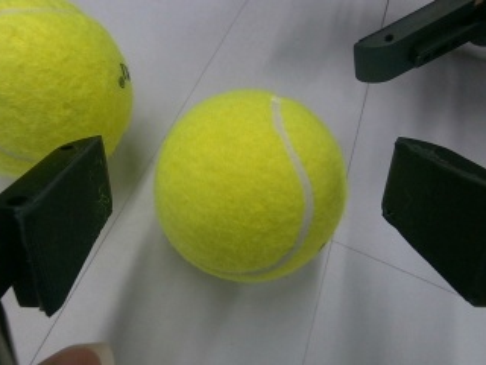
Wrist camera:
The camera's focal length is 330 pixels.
Question: To pick up the tennis ball at (251, 183), how wide is it across? Answer in centimetres. Digits only.
Answer: 6.0

Question: Estimate the distance from the camera to the tennis ball at (251, 183). Answer in centimetres. Digits only.
Answer: 8.9

